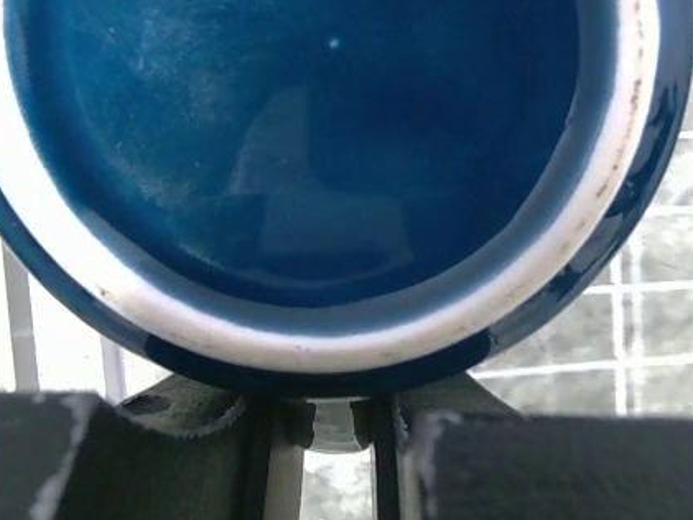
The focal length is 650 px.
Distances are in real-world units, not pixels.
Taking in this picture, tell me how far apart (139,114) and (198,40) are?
0.041 ft

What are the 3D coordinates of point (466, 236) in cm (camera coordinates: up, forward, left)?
(0.3, 8.6, -1.6)

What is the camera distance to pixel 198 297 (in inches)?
3.34

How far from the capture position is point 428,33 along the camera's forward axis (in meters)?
0.081

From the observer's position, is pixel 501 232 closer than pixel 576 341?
Yes

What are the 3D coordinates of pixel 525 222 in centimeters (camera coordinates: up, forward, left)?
(0.5, 8.4, -2.4)

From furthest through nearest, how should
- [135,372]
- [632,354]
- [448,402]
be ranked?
[632,354] > [135,372] > [448,402]

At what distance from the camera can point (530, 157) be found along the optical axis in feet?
0.276

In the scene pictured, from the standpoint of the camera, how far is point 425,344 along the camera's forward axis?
0.083 m

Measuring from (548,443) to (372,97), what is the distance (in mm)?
59

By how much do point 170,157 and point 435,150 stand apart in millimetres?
35

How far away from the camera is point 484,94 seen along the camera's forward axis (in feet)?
0.272

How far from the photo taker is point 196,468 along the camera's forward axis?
4.5 centimetres

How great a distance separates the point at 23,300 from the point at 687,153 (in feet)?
0.899

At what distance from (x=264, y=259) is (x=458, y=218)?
2.7cm

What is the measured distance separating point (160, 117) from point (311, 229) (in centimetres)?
2.5

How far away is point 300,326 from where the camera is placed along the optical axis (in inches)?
3.31

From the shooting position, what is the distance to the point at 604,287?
270 mm

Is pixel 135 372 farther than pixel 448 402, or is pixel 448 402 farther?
pixel 135 372

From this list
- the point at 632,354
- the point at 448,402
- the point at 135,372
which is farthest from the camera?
the point at 632,354

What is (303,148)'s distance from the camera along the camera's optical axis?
85 mm

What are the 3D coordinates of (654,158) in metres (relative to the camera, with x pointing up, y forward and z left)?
(0.013, 0.080, -0.040)

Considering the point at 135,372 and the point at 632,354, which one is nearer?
the point at 135,372
